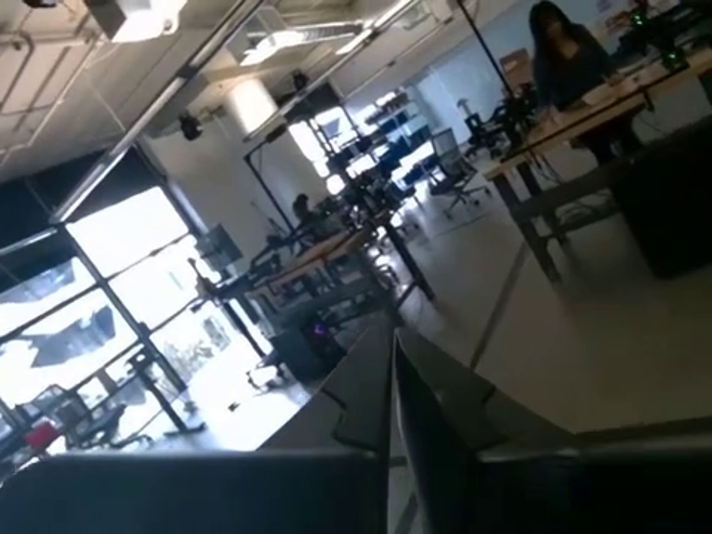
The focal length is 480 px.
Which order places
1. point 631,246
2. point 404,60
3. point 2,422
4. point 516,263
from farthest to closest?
point 404,60
point 2,422
point 516,263
point 631,246

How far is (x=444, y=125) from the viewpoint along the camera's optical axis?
4.646 m

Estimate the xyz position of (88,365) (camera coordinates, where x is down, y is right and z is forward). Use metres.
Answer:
(0.887, -2.403, 4.313)

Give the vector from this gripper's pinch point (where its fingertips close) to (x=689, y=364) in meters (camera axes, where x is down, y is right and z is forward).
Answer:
(0.320, 1.148, 1.552)

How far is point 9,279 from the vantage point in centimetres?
415.5

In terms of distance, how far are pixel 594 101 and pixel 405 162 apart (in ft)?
8.012

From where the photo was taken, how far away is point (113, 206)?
15.133 feet

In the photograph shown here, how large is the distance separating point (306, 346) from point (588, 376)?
2207mm

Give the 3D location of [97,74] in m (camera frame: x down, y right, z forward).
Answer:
(-1.361, -1.832, 3.386)

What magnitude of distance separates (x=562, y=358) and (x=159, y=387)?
3.669 metres

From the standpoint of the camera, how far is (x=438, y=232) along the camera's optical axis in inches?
190.18

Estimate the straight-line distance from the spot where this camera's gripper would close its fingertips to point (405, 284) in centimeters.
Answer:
376.8

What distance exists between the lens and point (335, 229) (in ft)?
13.521

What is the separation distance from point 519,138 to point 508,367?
55.65 inches

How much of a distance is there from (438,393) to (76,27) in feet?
11.789

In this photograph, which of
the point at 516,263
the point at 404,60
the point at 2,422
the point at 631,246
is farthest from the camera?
the point at 404,60

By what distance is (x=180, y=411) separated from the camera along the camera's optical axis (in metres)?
4.456

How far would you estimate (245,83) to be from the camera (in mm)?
4741

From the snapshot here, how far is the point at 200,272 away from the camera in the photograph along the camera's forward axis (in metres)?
4.343

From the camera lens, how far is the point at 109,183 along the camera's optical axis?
4.598 meters

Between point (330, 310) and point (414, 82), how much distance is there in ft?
7.967

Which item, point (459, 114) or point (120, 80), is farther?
point (459, 114)

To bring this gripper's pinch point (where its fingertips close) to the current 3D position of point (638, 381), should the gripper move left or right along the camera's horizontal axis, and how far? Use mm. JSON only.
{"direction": "right", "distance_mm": 1006}

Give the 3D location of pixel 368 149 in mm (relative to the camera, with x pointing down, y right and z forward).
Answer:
(-1172, 128, 4795)

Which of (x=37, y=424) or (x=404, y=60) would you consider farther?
(x=404, y=60)

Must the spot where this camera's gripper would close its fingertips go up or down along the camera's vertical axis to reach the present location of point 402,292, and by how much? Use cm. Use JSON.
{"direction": "down", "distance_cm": 18.4}

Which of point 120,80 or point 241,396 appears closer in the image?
point 120,80
